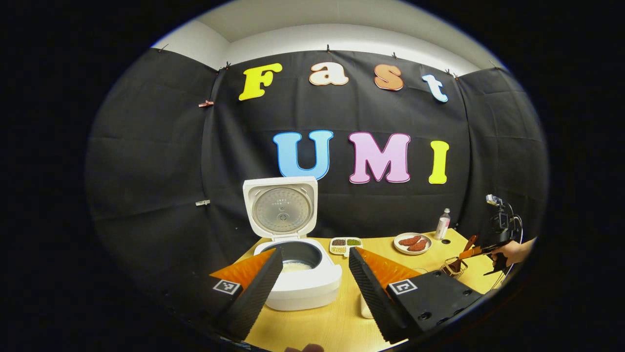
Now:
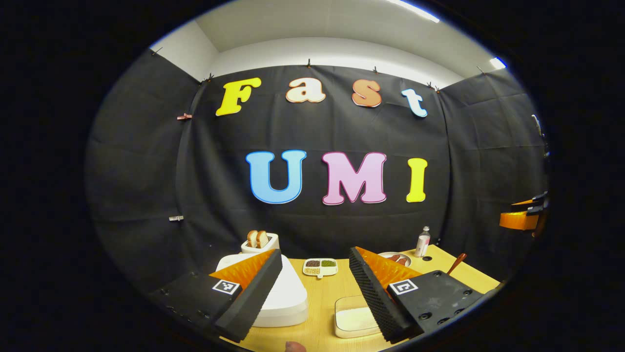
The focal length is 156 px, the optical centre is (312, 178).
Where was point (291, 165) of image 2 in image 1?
[319, 144]
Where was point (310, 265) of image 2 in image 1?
[336, 244]
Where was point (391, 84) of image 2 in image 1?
[412, 69]
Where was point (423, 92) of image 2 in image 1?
[443, 78]
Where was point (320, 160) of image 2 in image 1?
[347, 139]
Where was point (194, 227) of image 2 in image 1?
[221, 210]
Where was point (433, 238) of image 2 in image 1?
[452, 222]
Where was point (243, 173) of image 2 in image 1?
[271, 153]
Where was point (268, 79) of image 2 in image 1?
[289, 64]
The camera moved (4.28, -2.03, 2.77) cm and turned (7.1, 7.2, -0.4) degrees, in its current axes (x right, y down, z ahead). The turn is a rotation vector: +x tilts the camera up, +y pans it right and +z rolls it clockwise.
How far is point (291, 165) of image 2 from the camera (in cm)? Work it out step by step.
In image 1: (319, 144)
Lens distortion: small
With the camera's turn undone = (319, 144) rotated by (-7.1, -7.2, 0.4) degrees = (300, 164)
Disparity in x = 300 - 291 = 9 px, too small to triangulate
Estimated depth ~ 80.5 cm
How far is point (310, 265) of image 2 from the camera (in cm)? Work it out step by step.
In image 1: (336, 244)
Lens distortion: too large to triangulate
Estimated depth ~ 64.4 cm
